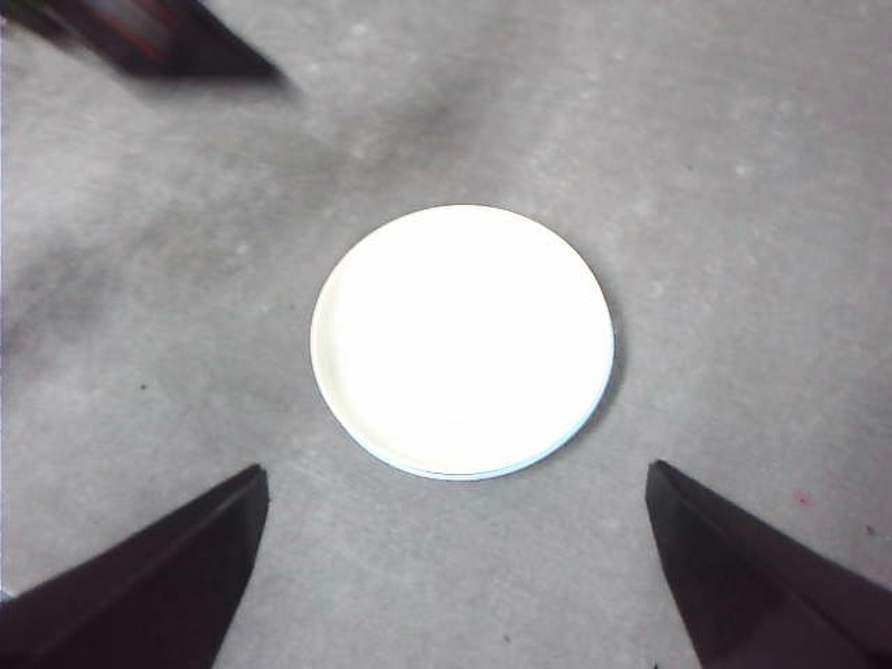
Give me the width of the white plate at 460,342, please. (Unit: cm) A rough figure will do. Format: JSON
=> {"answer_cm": 20}
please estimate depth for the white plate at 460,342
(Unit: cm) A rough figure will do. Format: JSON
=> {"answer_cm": 45}
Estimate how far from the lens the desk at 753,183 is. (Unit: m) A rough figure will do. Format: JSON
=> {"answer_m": 0.50}
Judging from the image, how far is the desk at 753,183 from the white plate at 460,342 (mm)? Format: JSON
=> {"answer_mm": 268}
